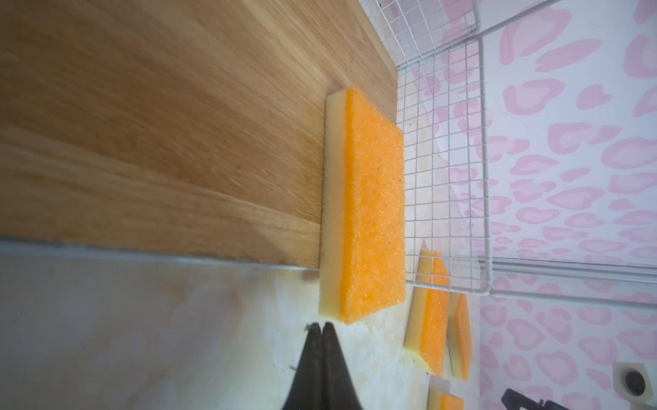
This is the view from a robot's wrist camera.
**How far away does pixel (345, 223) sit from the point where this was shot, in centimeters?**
~11.8 centimeters

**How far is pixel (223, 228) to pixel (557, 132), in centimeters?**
~50.2 centimeters

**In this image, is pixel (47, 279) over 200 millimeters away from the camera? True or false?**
false

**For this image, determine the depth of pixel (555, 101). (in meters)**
~0.325 meters

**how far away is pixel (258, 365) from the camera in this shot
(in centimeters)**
~10.7 centimeters

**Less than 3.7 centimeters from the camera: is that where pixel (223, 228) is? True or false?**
false

